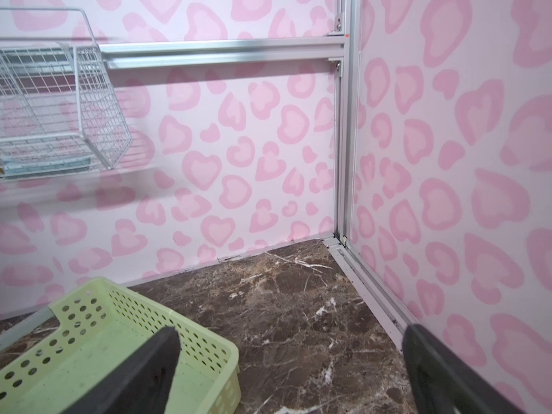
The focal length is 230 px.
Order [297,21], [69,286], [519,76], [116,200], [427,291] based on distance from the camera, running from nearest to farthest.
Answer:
[519,76], [427,291], [297,21], [116,200], [69,286]

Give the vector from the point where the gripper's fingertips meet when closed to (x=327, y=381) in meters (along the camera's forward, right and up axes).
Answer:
(0.192, 0.060, -0.153)

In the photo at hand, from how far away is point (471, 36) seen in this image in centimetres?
24.4

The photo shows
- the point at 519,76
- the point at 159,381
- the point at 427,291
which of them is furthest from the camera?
the point at 427,291

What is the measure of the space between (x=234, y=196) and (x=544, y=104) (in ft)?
1.503

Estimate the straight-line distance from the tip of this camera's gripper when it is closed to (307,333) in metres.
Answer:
0.284

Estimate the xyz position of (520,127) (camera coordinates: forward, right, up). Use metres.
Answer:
(0.216, 0.242, 0.074)

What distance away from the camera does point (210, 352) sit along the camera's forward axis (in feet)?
0.926

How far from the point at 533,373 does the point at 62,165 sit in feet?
1.900

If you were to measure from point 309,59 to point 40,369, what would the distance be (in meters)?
0.616

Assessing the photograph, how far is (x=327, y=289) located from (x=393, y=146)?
0.849ft

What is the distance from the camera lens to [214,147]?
0.461 metres

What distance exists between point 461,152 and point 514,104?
0.067 meters

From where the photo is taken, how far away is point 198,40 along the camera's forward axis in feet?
1.290

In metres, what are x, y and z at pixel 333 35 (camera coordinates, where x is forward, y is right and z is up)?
(0.403, 0.103, 0.282)

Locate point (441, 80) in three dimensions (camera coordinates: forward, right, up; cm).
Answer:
(28.4, 21.2, 15.0)

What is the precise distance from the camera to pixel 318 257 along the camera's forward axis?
487 millimetres

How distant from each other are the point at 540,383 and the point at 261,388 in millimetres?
310

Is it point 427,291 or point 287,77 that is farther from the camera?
point 287,77

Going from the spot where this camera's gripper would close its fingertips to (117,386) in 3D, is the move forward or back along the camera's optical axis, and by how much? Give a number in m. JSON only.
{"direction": "back", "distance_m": 0.027}

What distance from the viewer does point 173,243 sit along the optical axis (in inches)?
20.25

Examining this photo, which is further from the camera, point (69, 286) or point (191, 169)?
point (69, 286)

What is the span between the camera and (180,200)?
1.587 feet

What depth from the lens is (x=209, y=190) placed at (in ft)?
1.609

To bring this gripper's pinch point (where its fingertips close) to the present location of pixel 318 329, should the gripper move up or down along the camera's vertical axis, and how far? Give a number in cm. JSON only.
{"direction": "down", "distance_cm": 12.2}

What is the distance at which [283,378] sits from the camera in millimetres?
298
